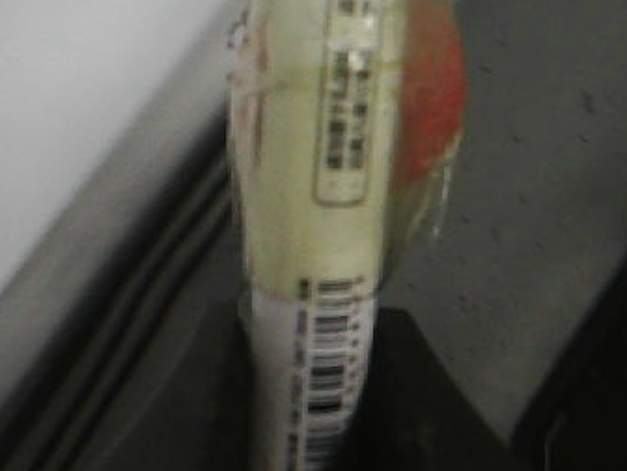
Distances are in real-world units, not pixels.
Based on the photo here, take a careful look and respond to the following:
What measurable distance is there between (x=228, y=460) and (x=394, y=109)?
0.041 meters

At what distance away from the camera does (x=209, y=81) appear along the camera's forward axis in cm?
24.3

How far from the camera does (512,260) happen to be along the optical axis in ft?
3.444

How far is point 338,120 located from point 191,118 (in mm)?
153

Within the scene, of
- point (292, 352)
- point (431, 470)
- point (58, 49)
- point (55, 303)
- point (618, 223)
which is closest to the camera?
point (431, 470)

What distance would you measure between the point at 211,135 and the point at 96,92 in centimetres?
3.5

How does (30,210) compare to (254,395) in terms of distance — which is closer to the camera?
(254,395)

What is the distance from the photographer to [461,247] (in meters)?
1.057

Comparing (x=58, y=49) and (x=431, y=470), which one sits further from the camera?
(x=58, y=49)

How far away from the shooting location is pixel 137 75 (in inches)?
9.25

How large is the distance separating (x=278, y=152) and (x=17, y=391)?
6.84 inches

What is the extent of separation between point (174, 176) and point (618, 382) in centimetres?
74.9

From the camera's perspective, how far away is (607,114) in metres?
1.056

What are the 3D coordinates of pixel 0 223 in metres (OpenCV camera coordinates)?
(-0.077, -0.003, 0.229)

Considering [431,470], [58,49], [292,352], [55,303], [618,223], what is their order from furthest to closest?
1. [618,223]
2. [55,303]
3. [58,49]
4. [292,352]
5. [431,470]

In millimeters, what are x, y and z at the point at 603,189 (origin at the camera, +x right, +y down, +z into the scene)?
(328, -52, 1047)

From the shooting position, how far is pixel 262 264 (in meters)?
0.102

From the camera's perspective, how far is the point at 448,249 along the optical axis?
1.059m

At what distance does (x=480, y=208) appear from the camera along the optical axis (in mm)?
1060

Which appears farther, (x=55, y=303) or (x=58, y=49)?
(x=55, y=303)

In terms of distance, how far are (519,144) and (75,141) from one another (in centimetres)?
88.7

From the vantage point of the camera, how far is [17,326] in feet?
0.786

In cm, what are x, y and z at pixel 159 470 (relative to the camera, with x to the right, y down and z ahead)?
(-1.3, 1.9, 8.0)
